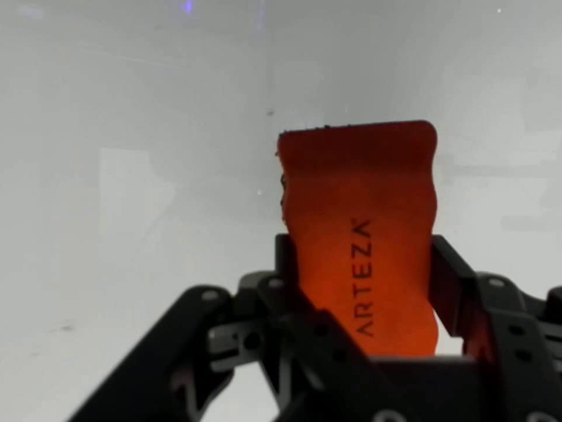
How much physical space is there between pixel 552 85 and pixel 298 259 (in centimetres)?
23.2

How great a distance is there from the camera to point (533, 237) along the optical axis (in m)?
0.29

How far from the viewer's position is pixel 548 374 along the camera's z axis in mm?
82

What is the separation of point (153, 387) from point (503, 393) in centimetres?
6.5

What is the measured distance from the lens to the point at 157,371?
0.293ft

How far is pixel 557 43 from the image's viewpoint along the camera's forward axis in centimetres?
27.8

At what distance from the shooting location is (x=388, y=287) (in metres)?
0.16

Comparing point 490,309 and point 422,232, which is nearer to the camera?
point 490,309

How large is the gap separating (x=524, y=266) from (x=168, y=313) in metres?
0.27

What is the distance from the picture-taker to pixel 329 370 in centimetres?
8.4

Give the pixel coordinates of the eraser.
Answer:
[360, 193]

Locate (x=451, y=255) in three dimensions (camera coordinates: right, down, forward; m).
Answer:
(0.057, 0.015, 0.145)

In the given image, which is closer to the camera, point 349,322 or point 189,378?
point 189,378

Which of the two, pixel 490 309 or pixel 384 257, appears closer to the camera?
pixel 490 309

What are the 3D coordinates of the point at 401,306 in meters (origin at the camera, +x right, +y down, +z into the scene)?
(0.044, 0.035, 0.159)

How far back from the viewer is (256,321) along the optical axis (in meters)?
0.12

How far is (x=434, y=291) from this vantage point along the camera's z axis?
0.15 m
